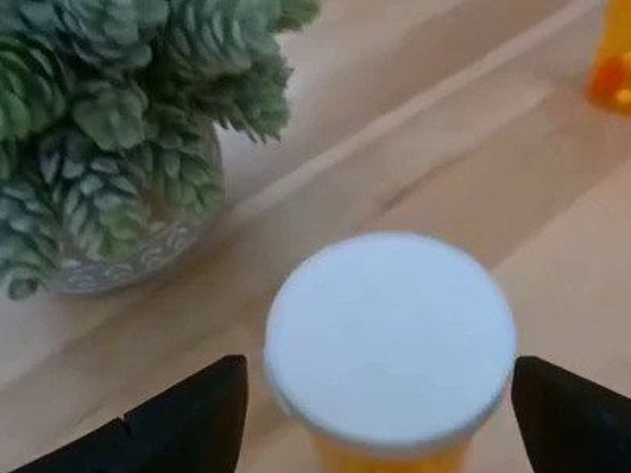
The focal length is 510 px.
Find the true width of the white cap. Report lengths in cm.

4.3 centimetres.

